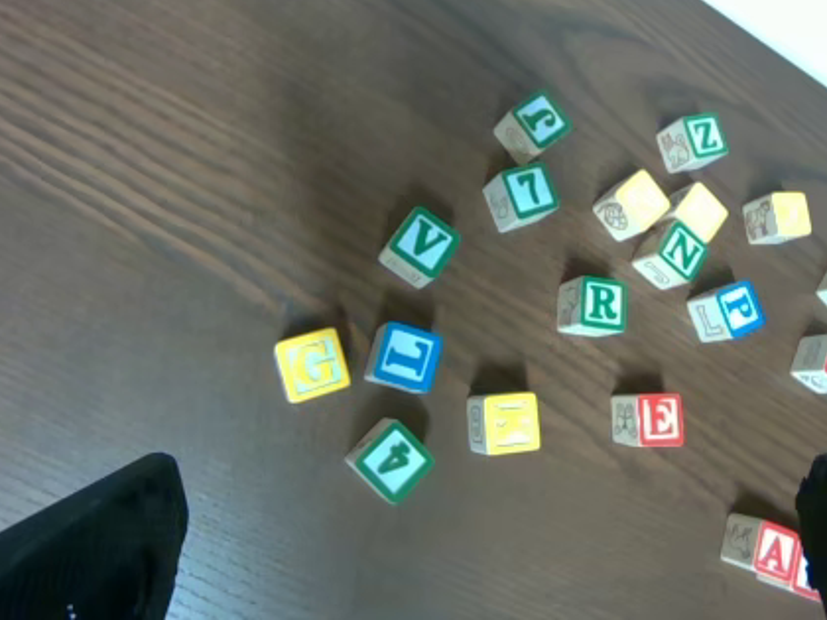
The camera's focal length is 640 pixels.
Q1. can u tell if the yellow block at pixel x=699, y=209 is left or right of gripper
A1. right

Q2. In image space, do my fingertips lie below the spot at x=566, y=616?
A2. no

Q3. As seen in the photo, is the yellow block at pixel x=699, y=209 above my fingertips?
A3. yes

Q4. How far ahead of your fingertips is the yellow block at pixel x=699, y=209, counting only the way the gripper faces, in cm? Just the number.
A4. 31.1

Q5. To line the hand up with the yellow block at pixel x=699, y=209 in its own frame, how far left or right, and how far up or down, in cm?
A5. 13.6 to the right, 7.4 down

